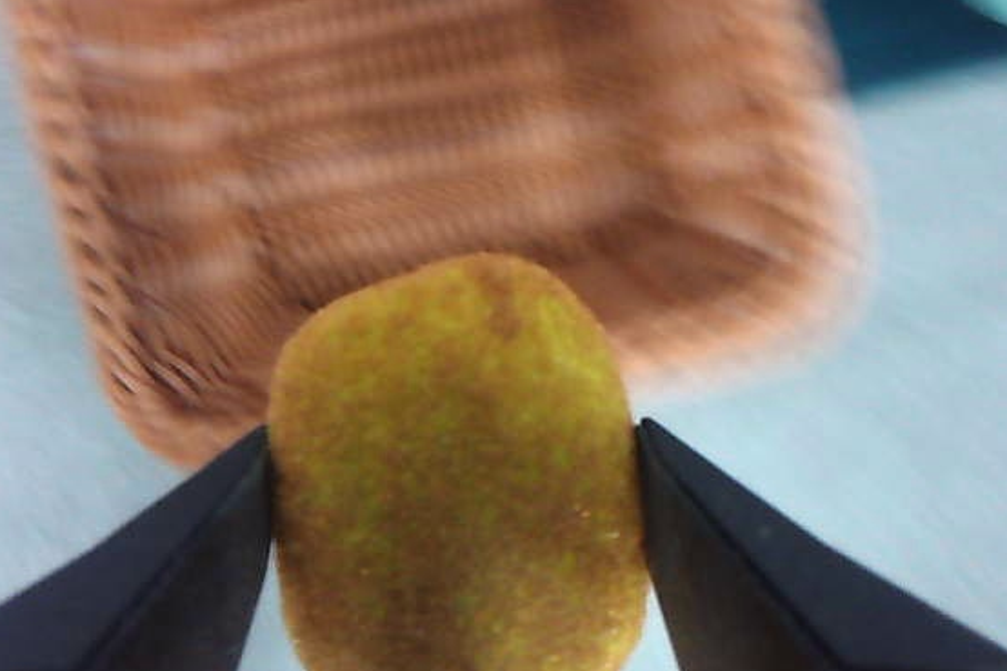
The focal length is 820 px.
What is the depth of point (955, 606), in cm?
26.6
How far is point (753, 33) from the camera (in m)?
0.214
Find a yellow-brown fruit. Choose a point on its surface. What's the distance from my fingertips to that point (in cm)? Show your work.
Where the fingertips would meet: pixel (465, 446), depth ~ 12.3 cm
Yellow-brown fruit: pixel (457, 475), depth ~ 10.7 cm
Ahead = object depth - fingertip depth = 10.7 - 12.3 = -1.6 cm
Right of the fingertips ~ -0.1 cm
Down from the fingertips ~ 0.0 cm
Straight-line distance = sqrt(ahead**2 + right**2 + down**2) = sqrt((-1.6)**2 + (-0.1)**2 + 0.0**2) = 1.6 cm
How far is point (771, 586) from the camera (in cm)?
7.9
